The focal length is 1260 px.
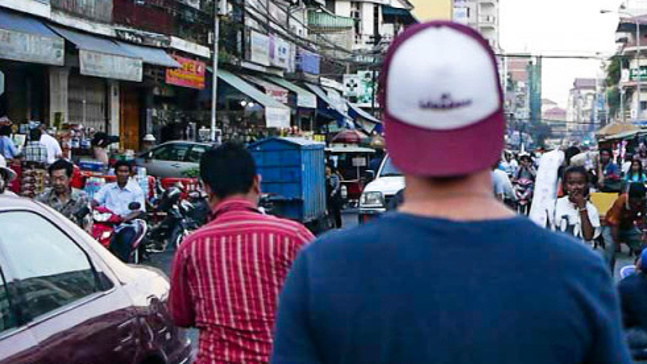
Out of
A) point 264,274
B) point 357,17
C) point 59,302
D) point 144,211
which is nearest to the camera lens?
point 264,274

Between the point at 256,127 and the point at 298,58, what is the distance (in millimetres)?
8660

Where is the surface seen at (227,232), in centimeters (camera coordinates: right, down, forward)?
(-33, 18, 447)

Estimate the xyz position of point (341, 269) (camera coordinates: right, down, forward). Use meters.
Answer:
(0.03, 0.14, 2.01)

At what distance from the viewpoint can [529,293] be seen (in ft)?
6.52

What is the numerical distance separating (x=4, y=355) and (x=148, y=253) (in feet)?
47.7

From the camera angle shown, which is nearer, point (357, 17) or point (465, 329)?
point (465, 329)

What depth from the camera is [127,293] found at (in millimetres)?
6187

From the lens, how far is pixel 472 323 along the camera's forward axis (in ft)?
6.44

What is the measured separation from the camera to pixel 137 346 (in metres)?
6.00

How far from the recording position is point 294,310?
2.04 meters

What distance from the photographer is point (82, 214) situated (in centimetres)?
1575

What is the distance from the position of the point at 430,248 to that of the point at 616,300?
1.14ft

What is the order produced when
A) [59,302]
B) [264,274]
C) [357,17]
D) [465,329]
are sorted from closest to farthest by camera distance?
1. [465,329]
2. [264,274]
3. [59,302]
4. [357,17]

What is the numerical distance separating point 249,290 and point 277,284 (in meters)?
0.10

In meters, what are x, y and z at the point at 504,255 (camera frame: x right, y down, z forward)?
(0.29, 0.12, 2.00)

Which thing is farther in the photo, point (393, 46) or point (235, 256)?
point (235, 256)

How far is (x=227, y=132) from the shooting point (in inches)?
1575

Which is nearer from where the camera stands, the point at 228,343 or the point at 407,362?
the point at 407,362

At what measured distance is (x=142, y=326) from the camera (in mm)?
6122

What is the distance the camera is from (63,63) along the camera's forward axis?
93.2 ft

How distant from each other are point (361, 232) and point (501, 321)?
10.6 inches

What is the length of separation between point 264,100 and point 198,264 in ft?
117
